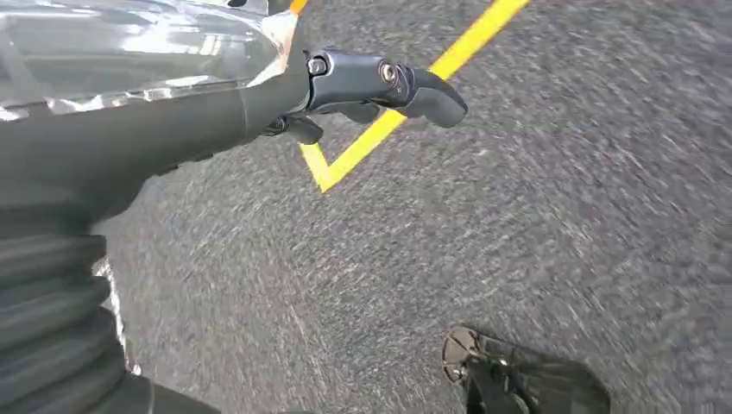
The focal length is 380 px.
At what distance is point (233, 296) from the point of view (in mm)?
691

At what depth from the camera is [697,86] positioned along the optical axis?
0.373 m

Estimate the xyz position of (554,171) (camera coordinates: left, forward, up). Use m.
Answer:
(-0.220, 0.433, 0.045)

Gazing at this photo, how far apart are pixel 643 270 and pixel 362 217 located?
344mm

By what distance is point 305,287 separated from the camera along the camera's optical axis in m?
0.603

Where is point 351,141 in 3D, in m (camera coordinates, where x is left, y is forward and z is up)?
(0.020, 0.588, 0.107)

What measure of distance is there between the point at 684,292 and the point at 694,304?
0.041 ft

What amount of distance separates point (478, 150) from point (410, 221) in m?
0.130

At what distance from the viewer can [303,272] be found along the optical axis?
24.01 inches

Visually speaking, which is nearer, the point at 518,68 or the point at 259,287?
the point at 518,68

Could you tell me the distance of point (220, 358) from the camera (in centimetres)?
68.9

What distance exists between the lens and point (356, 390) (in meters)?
0.534

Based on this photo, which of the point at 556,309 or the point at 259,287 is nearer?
the point at 556,309

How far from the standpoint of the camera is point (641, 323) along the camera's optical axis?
0.375 m

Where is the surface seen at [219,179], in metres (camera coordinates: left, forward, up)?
(0.288, 0.746, 0.059)

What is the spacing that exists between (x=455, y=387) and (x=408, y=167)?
0.959 feet

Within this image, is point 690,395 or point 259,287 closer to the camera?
point 690,395

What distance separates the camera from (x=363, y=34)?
0.602 meters

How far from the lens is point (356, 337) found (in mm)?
544

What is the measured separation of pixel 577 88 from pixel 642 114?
2.83 inches

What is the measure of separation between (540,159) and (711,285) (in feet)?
0.654
